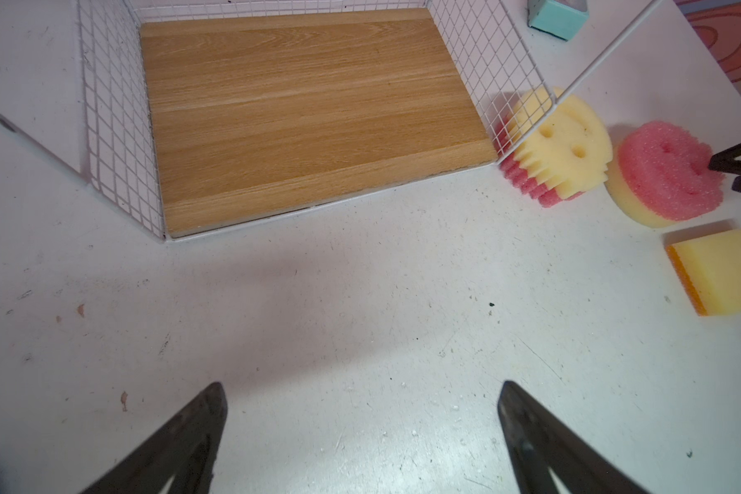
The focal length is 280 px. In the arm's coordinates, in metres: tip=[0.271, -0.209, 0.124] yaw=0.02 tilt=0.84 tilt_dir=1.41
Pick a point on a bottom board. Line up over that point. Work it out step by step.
Bottom board: pixel (305, 118)
Spot straight below the gripper: (327, 376)
Gap right in the picture ≈ -0.028 m
Gap up in the picture ≈ 0.195 m
Picture right, in the arm's axes = (cos(yaw), sin(yaw)) = (cos(0.02), sin(0.02)) = (1.000, 0.020)
Picture up, in the arm's axes = (-sin(yaw), cos(yaw)) = (-0.020, 1.000)
Move = gap right · picture right + gap up · picture up = -0.028 · (1.000, 0.020) + 0.195 · (-0.020, 1.000) = (-0.032, 0.194) m
New position = tip + move = (0.271, -0.209) + (-0.032, 0.194) = (0.239, -0.015) m
Length of the move = √((-0.032)² + 0.194²) = 0.197 m
Lined up before the move (within 0.02 m)? 0.197 ≥ 0.02, so no
